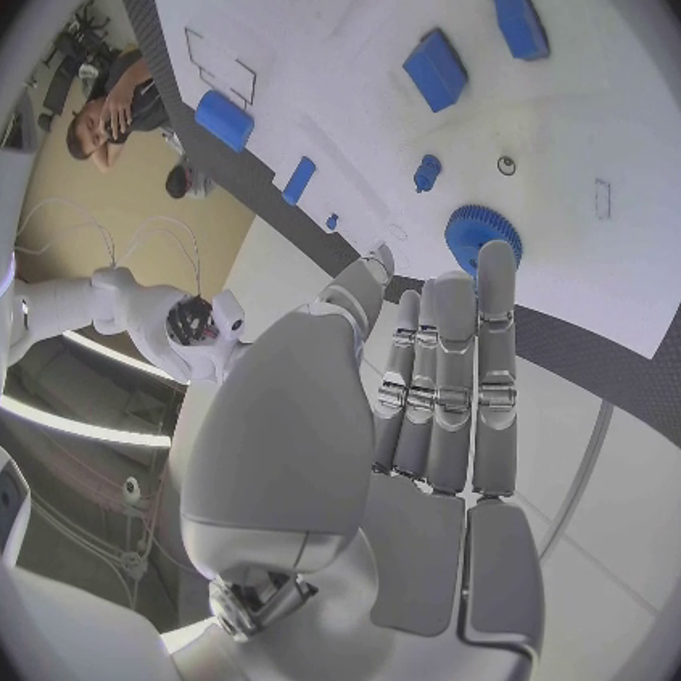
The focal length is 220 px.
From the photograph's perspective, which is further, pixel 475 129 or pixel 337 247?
pixel 337 247

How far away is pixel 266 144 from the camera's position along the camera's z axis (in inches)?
8.54

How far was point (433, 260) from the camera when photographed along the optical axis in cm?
21.6

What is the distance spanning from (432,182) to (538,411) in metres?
0.889

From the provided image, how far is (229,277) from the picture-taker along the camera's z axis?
2.120 m

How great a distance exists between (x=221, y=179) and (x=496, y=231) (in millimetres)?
649

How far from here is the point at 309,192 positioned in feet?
0.791

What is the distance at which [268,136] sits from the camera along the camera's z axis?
0.654ft

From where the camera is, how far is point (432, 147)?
10.7 centimetres

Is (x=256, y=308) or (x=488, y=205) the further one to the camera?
(x=256, y=308)

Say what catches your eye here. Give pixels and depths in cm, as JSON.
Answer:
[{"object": "gear", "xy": [478, 232], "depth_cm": 12.4}]

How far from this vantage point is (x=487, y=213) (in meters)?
0.116

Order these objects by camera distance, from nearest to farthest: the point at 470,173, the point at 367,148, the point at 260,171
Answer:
the point at 470,173 < the point at 367,148 < the point at 260,171

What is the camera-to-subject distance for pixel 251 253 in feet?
6.776

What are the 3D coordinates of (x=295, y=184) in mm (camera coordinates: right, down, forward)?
(-42, -115, 181)

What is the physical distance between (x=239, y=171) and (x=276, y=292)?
1.444 metres

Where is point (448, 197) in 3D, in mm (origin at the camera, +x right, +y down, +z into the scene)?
(77, -84, 135)

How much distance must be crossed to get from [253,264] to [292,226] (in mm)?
1751
